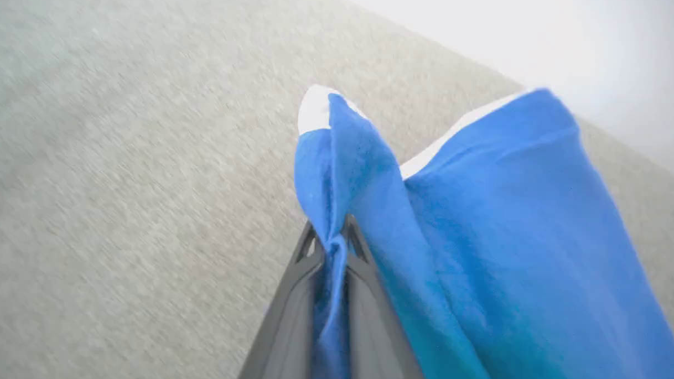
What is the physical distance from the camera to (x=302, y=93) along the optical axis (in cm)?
19.6

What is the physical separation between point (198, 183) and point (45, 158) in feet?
0.312

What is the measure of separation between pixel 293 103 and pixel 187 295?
13.2 cm

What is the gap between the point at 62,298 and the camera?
0.413 feet

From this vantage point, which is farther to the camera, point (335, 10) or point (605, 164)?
point (335, 10)

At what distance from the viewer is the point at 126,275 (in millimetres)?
131

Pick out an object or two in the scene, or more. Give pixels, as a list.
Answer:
- garment [505,220]

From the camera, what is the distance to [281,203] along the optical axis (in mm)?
154

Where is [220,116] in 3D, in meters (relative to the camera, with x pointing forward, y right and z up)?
(0.176, -0.076, 0.048)

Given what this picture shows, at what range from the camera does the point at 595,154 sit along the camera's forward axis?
218 millimetres

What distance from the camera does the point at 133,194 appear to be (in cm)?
14.7

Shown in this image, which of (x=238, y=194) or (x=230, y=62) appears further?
(x=230, y=62)

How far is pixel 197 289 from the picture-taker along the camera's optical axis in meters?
0.131

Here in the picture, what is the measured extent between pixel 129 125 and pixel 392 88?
0.184 meters

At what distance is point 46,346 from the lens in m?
0.118

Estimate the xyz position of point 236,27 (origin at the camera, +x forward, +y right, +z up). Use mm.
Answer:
(223, -85, 136)

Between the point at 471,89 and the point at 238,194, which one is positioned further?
the point at 471,89

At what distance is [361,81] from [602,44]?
281mm
